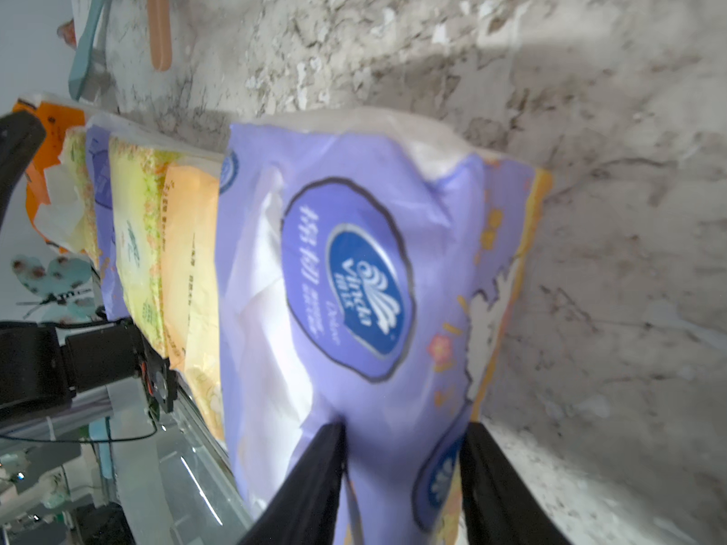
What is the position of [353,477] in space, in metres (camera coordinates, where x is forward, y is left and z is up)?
(0.082, 0.002, -0.051)

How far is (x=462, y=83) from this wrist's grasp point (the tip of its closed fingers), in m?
0.115

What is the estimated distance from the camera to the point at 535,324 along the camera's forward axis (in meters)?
0.097

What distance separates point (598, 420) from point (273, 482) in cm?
10.6

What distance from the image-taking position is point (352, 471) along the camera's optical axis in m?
0.081

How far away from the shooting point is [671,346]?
0.241ft

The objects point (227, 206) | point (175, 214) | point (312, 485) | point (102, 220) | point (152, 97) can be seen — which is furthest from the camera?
point (152, 97)

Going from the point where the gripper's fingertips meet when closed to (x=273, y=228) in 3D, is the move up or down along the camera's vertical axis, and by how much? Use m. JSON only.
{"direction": "up", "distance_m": 0.061}

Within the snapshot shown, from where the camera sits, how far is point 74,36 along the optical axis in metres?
0.514

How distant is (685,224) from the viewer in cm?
6.9

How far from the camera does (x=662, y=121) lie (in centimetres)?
7.0

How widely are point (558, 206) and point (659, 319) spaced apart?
0.039 metres

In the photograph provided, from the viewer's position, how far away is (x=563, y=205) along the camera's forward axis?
8.7cm

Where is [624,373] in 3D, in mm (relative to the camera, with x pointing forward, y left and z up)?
(82, -76, -28)

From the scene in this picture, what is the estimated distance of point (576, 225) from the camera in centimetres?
8.5

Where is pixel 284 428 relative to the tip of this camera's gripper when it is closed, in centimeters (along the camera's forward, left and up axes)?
(0.1, 3.4, 0.6)

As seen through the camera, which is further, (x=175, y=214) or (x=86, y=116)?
(x=86, y=116)

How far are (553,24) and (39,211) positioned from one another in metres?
0.417

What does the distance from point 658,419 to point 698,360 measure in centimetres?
1.9

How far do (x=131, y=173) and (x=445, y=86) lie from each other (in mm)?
196

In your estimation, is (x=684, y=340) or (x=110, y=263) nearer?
(x=684, y=340)

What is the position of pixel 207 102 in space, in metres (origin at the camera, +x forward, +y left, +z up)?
(0.232, 0.111, 0.115)

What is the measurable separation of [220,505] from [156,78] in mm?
374

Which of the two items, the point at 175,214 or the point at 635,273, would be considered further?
the point at 175,214

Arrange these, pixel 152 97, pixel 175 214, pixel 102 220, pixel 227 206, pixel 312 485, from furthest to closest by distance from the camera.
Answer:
pixel 152 97 > pixel 102 220 > pixel 175 214 > pixel 227 206 > pixel 312 485

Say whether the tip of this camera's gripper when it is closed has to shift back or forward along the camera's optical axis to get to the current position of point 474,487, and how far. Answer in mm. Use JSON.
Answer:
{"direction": "back", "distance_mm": 20}

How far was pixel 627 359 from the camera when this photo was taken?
3.18 inches
